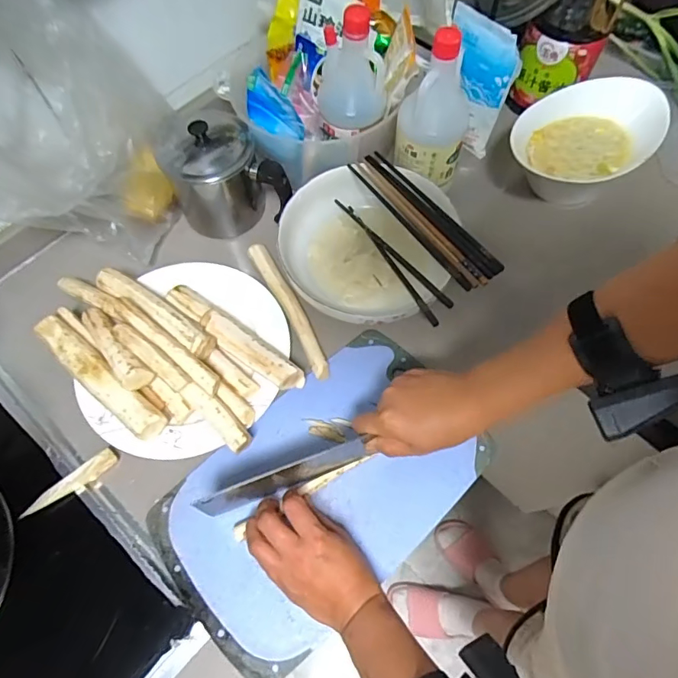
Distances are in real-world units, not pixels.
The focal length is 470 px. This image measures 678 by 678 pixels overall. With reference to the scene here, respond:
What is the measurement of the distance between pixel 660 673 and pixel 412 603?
0.94 meters

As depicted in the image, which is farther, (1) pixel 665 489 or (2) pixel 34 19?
(2) pixel 34 19

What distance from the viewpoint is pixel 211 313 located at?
21.41 inches

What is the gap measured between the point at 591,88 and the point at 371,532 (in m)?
0.65

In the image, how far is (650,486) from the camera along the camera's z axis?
1.174 ft

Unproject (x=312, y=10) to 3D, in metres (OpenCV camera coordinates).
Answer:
(-0.035, -0.437, 0.619)

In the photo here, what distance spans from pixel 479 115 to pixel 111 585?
0.87 metres

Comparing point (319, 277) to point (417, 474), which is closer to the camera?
point (417, 474)

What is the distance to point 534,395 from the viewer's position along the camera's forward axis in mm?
378

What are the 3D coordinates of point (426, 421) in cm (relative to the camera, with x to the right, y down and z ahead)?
(7.7, 7.3, 40.9)

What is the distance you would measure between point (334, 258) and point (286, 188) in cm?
10.9

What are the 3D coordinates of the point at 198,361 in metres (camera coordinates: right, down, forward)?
(-0.150, 0.024, 0.497)

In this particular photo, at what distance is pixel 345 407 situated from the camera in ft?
1.78

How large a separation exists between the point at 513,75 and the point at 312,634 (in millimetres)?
717

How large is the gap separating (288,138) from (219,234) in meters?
0.16

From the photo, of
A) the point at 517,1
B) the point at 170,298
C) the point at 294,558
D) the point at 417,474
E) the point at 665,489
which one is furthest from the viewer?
the point at 517,1

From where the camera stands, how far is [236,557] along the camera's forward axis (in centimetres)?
47.3

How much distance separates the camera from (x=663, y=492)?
1.103 ft

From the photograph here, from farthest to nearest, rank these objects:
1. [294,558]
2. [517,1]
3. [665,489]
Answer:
1. [517,1]
2. [294,558]
3. [665,489]

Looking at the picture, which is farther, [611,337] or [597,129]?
[597,129]

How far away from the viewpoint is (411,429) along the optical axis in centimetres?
41.2

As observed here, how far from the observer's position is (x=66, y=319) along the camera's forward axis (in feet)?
1.80

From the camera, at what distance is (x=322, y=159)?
61.0 centimetres
